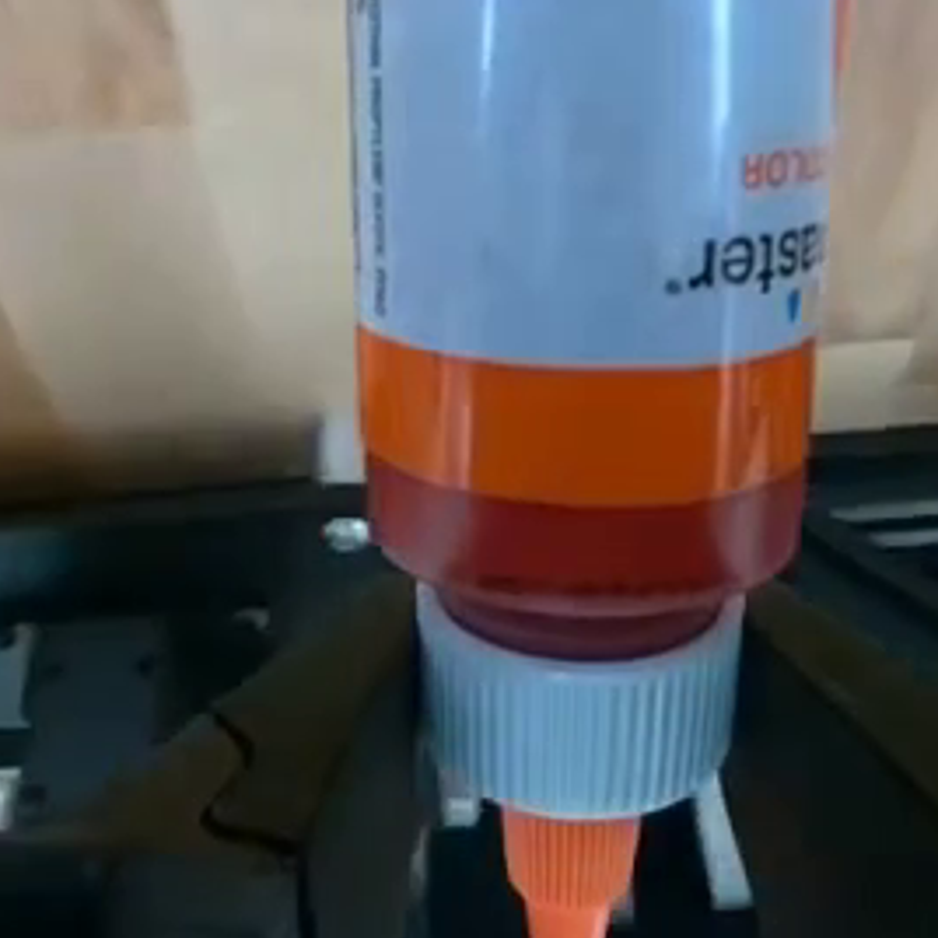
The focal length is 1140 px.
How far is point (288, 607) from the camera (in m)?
0.254
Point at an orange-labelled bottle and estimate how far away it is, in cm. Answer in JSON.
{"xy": [589, 180], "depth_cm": 7.0}
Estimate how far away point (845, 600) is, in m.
0.233
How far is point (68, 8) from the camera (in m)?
0.161
